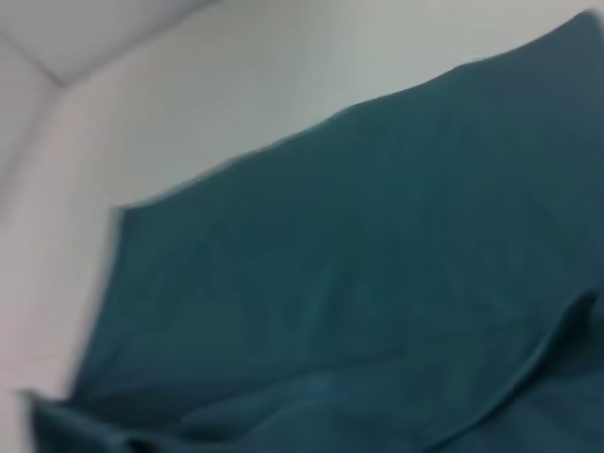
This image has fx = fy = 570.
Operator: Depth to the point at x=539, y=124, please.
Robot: 39 centimetres
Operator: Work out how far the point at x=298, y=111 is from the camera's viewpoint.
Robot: 58 centimetres
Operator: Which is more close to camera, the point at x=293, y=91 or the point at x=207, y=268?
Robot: the point at x=207, y=268
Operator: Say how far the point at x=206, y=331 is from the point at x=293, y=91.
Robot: 28 centimetres
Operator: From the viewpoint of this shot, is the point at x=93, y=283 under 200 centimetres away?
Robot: yes
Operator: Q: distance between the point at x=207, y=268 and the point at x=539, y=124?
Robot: 30 centimetres
